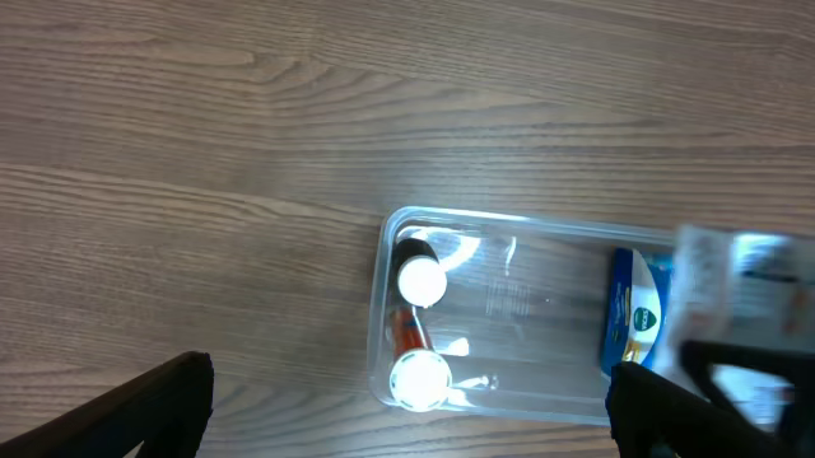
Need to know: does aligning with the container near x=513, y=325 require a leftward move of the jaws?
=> nope
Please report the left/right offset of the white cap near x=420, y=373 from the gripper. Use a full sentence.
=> The sideways correction needed to align the end effector with the white cap near x=420, y=373 is 0.2 inches to the right.
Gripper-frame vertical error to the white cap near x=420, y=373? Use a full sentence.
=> The up/down offset of the white cap near x=420, y=373 from the tool axis, in the gripper's own frame, is 2.4 inches down.
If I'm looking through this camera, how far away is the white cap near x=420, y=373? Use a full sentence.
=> The photo places the white cap near x=420, y=373 at a depth of 7.0 inches.
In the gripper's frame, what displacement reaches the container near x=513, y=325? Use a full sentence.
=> The hand-frame displacement from the fingertips to the container near x=513, y=325 is 3.7 inches to the right, 6.6 inches down and 8.8 inches forward.
